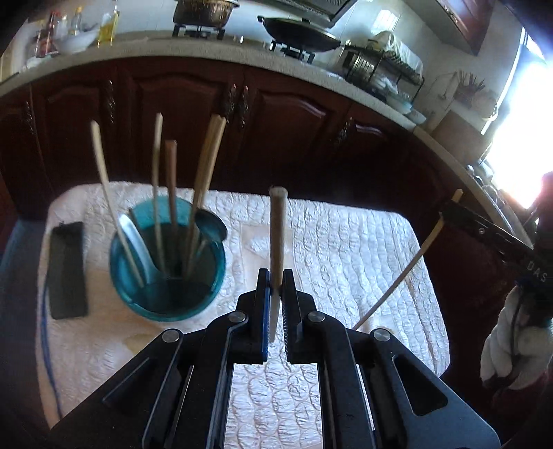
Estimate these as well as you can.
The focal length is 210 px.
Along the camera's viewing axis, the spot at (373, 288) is 39.9 cm out.
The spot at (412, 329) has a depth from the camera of 34.8 cm.
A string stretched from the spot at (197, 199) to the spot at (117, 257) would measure 10.3 cm.
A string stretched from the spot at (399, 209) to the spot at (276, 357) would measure 91.4 cm.
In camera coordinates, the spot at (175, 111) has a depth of 54.2 cm.
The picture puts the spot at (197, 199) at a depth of 20.3 cm.
